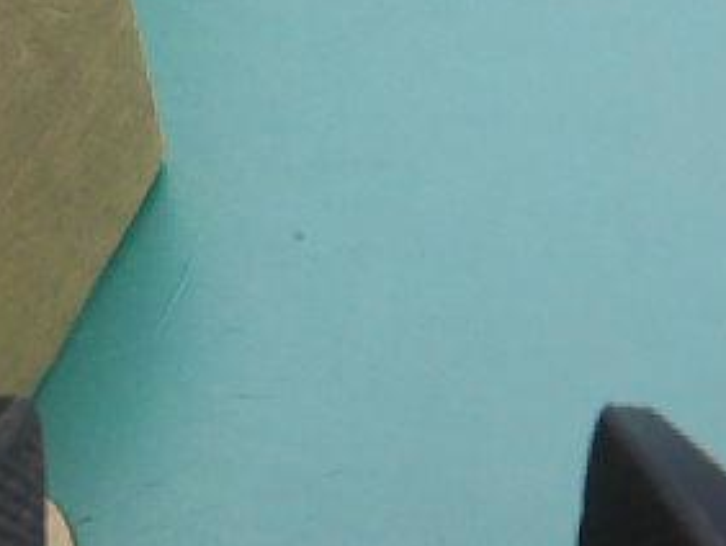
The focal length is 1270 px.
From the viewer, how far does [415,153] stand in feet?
1.376

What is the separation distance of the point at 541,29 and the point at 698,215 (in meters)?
0.083

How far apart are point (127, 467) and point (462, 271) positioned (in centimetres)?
11.9

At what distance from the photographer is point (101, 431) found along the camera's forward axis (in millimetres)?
375

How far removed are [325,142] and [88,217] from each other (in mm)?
93

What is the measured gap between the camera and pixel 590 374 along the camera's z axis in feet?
1.303

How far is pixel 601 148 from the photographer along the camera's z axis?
1.398 feet

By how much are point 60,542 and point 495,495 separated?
125 millimetres

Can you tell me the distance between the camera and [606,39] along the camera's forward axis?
44.2 centimetres

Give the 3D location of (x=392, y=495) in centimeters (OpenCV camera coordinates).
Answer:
(0.8, 6.4, 37.8)

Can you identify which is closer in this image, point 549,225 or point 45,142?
point 45,142

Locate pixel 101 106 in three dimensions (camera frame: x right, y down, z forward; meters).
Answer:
(-0.069, -0.044, 0.331)

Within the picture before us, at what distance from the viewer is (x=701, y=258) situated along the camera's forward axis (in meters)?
0.414

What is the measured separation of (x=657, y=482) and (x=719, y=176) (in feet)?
1.111

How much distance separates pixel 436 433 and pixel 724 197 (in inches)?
4.98

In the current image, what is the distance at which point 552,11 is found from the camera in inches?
17.50

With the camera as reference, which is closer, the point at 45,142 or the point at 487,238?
the point at 45,142

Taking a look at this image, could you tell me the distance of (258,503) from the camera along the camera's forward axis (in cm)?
37.3

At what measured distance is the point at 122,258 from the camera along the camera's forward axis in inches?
15.62

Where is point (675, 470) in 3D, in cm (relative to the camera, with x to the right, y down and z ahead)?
(2.5, 1.6, 10.8)

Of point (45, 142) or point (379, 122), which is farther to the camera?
point (379, 122)
